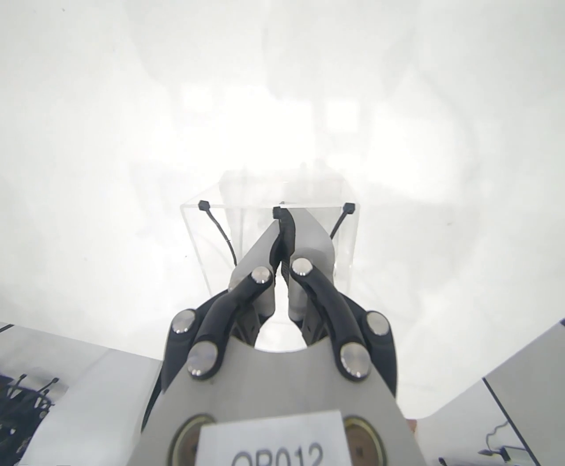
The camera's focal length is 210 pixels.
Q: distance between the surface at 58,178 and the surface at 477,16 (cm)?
approx. 28.4 cm
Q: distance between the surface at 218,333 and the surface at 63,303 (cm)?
approx. 32.9 cm
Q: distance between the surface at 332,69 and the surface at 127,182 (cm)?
approx. 16.2 cm
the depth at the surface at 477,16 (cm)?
approx. 8.6 cm
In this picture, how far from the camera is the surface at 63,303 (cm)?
approx. 24.9 cm
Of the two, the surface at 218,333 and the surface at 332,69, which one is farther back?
the surface at 332,69
